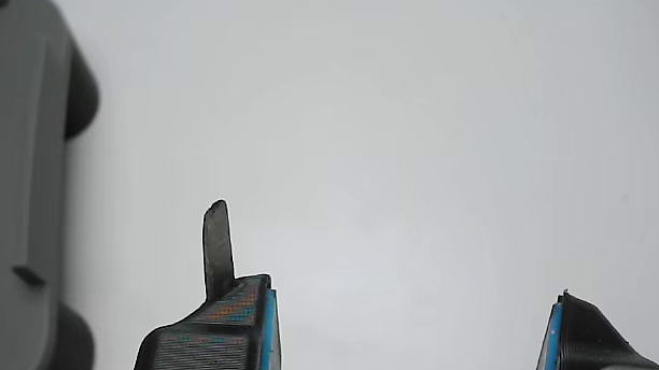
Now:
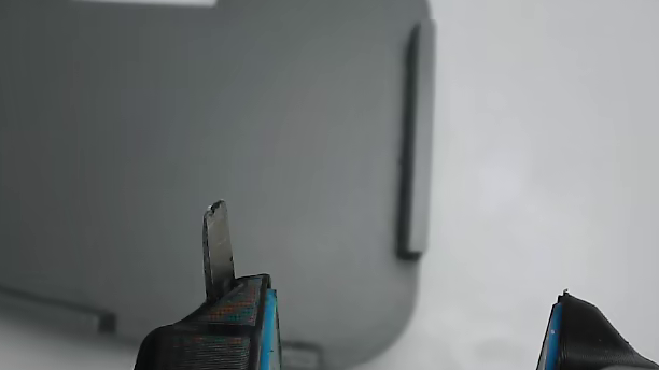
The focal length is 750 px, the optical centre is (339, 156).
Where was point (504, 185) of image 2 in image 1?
[188, 194]
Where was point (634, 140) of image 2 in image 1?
[336, 118]
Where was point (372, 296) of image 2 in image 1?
[16, 306]
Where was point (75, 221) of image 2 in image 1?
out of view
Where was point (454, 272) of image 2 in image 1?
[146, 291]
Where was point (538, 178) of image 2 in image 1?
[225, 179]
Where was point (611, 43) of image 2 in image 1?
[302, 26]
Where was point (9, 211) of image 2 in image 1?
out of view
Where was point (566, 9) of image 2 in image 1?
[250, 6]
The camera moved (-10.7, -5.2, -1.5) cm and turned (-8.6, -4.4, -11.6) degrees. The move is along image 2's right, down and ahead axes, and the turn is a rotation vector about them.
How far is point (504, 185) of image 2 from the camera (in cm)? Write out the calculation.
In image 1: (188, 194)
Lens distortion: small
Without the rotation = (188, 194) rotated by (8.6, 4.4, 11.6) degrees = (253, 57)
Parallax in x = 253 - 504 = -251 px
Pixels from centre = 253 - 339 = -86 px
Depth = (focal length * move right - pixels from centre * move ahead) / parallax = (750 * (-10.7) - (-86) * (-1.5)) / (-251) = (-8025 - 129) / (-251) = -8154 / (-251) = 32.5 cm
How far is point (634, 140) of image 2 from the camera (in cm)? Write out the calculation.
In image 1: (336, 118)
Lens distortion: too large to triangulate
Estimated depth: about 32.2 cm
